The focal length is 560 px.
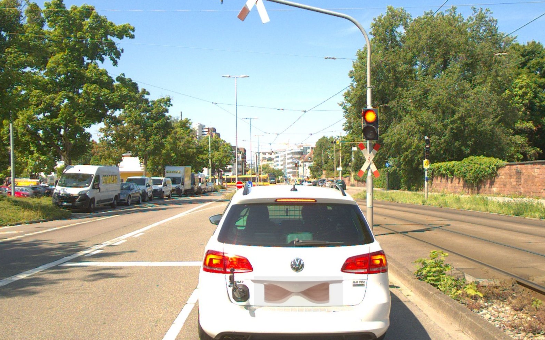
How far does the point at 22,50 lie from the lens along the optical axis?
25260 mm

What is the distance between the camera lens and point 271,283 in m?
4.42

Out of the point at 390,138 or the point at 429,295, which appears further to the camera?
the point at 390,138

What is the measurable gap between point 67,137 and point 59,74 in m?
4.18

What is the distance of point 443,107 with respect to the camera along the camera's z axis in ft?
170

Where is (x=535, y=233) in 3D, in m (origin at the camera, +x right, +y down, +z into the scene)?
(6.43, 1.48, 13.44)

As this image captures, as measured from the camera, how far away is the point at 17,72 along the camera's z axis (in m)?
25.5

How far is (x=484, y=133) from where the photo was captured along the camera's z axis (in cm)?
5217

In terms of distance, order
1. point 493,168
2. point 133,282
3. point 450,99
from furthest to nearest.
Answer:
point 450,99, point 493,168, point 133,282

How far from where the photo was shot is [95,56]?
3550cm

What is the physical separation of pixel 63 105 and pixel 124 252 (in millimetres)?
22592

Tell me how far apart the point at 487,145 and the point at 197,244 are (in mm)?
48330

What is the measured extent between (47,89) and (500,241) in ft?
96.9

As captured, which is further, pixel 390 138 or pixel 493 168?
pixel 390 138

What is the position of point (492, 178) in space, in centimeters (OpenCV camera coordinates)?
(1464, 53, 3668)

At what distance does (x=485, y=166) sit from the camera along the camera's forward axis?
36.5 meters

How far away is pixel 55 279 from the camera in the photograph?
28.2 feet

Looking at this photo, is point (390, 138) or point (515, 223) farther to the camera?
point (390, 138)

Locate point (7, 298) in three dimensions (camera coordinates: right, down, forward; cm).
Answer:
(-340, 158, 719)

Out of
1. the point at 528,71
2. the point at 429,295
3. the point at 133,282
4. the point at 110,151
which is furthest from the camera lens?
the point at 528,71

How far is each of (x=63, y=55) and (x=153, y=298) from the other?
27.9 m

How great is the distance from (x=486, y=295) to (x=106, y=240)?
10.0 m

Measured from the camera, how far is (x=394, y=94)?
5859 centimetres
